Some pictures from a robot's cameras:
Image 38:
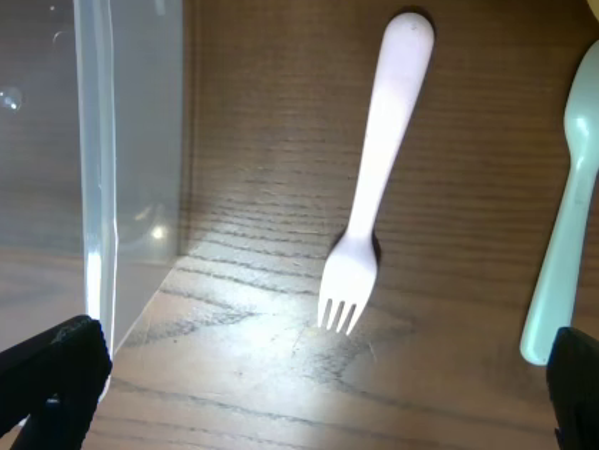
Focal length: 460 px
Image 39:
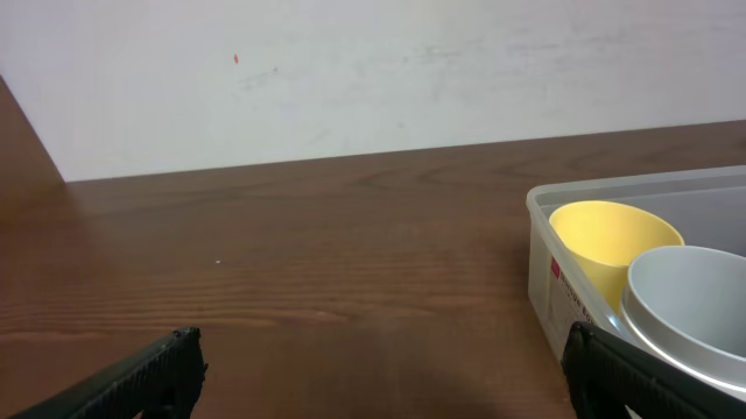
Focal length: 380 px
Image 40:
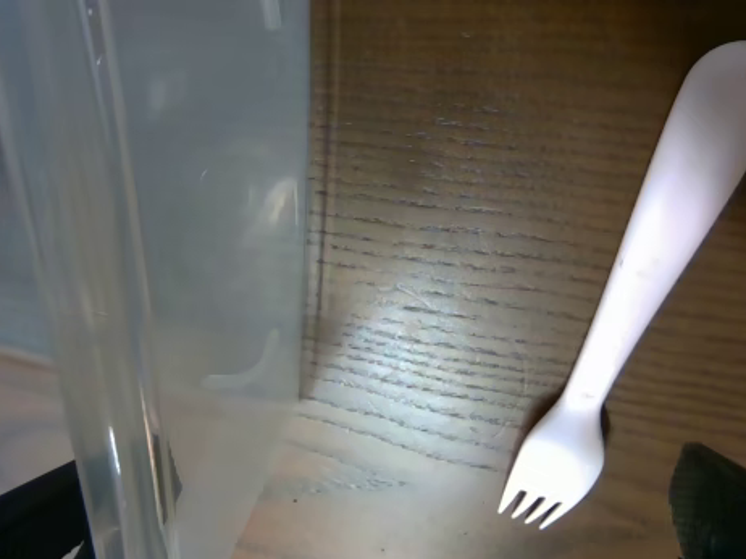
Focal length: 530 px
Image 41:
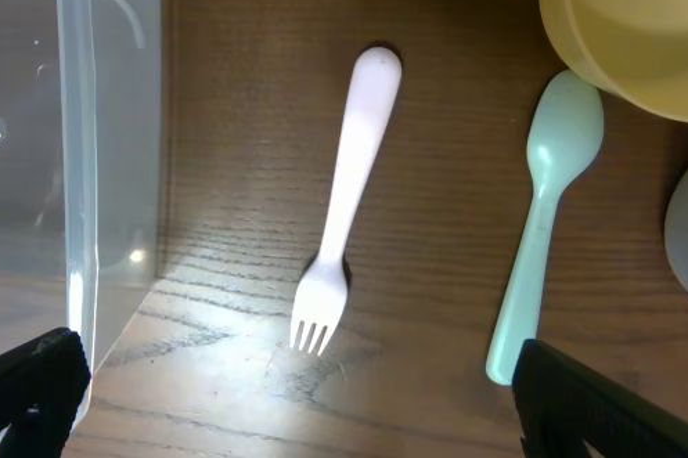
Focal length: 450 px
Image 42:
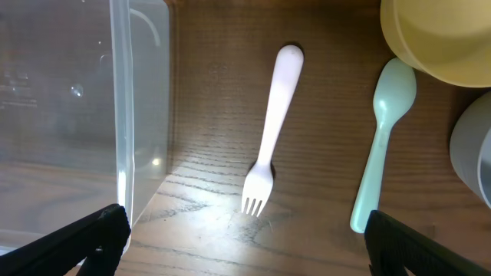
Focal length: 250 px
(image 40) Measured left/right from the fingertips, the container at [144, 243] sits 8.3 cm to the left.
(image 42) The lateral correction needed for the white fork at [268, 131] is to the right.
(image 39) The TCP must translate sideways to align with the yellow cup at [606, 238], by 17.1 cm to the right.
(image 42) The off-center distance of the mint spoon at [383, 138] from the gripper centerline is 12.0 cm to the right.
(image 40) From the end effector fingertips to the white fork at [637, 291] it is 8.4 cm.
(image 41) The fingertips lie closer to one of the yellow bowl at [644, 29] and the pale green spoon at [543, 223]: the pale green spoon.
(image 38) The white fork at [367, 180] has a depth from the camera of 21.7 cm.
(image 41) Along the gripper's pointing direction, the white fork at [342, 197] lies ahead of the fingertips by 12.9 cm.
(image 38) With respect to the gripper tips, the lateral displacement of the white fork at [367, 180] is 2.1 cm to the right.
